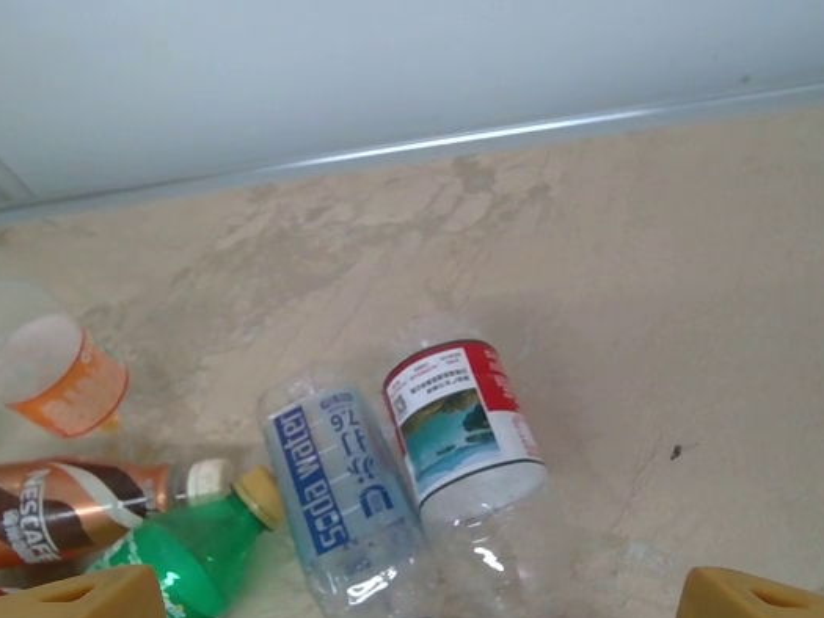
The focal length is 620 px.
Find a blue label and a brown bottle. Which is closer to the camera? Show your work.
Blue label: pixel (327, 526), depth ≈ 27.3 cm
Brown bottle: pixel (54, 508), depth ≈ 31.9 cm
Compare the depths: 27.3 < 31.9
Answer: blue label
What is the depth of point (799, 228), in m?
0.361
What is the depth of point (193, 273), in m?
0.474
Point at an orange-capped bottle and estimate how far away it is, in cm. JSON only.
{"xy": [13, 345], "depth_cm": 30.3}
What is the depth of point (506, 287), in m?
0.391
